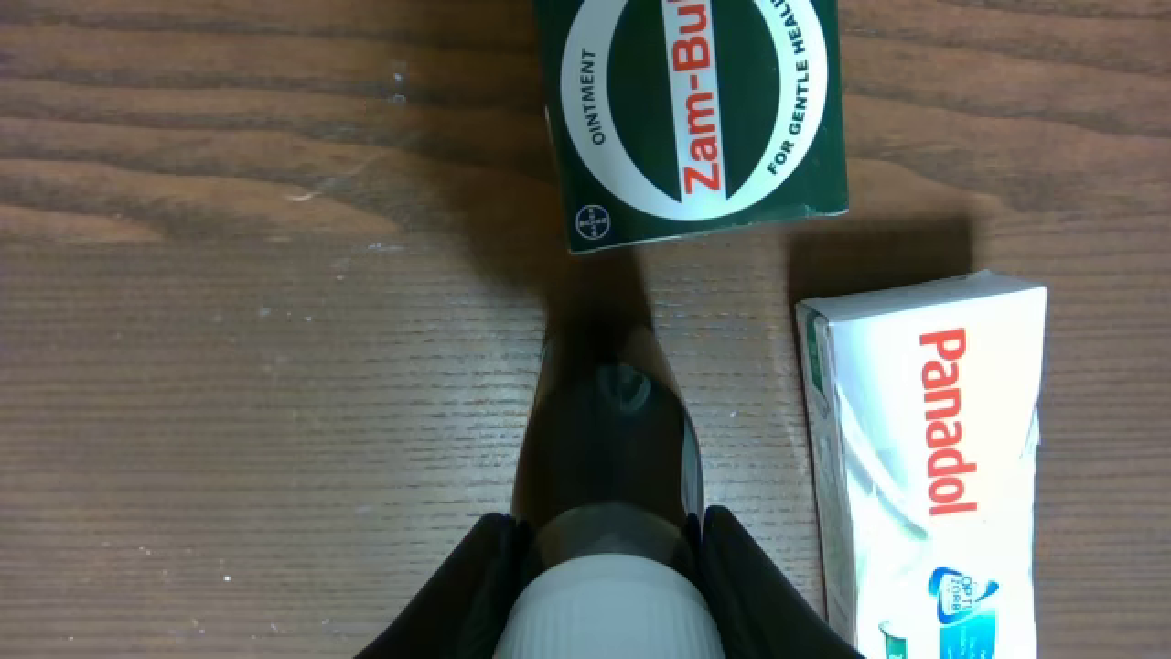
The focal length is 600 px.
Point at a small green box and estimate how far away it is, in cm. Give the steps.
Position in the image: (692, 83)
Opposite edges: (549, 127), (840, 109)
Size in pixels = √((840 − 549)² + (127 − 109)²) = 292 px
Real size ≈ 6.1 cm
Depth = focal length × real size ÷ size in pixels = 600 × 6.1 ÷ 292 = 12.5 cm
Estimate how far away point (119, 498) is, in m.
0.169
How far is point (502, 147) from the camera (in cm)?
14.8
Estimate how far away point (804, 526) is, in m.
0.180
